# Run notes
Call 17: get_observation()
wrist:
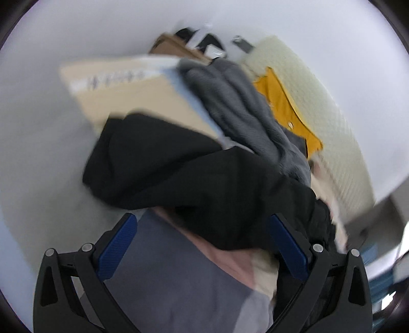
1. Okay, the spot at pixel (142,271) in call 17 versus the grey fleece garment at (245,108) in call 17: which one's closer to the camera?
spot at pixel (142,271) in call 17
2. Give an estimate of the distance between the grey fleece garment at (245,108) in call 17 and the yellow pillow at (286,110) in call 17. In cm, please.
55.6
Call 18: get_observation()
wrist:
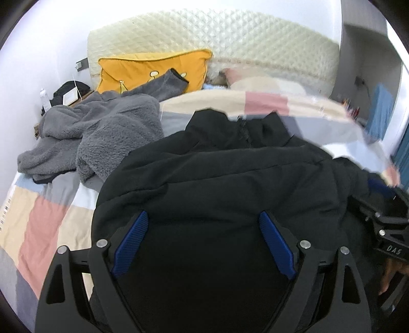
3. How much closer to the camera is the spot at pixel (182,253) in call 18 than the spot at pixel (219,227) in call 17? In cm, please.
6.4
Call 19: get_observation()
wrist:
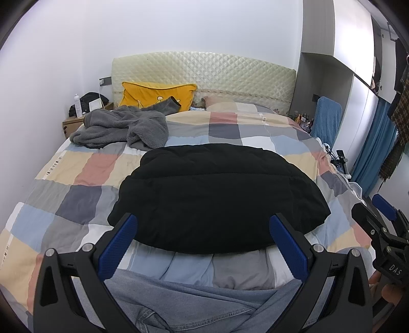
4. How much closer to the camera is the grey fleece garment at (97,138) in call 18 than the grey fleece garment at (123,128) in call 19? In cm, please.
49.5
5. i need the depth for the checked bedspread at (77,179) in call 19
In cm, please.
49.5
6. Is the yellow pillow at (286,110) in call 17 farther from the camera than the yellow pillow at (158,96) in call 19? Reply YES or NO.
NO
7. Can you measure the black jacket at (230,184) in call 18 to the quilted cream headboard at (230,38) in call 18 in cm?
91.4
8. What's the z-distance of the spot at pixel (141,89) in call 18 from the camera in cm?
57.5
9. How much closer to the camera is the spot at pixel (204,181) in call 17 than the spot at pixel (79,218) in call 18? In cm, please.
6.6
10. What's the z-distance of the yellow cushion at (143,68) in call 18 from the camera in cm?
64.3
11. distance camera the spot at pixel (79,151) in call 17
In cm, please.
14.1
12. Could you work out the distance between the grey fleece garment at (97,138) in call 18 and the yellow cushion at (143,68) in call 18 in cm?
59.5
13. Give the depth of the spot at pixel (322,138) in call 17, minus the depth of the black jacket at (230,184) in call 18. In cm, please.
75.3
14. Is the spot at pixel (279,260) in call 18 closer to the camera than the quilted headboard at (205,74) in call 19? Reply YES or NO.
YES
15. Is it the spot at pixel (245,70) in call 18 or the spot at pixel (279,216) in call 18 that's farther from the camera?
spot at pixel (245,70) in call 18
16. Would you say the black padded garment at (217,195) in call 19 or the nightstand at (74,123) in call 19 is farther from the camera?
nightstand
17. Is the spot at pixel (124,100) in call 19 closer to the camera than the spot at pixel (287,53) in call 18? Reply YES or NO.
NO
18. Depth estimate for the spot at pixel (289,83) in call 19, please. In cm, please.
120.3
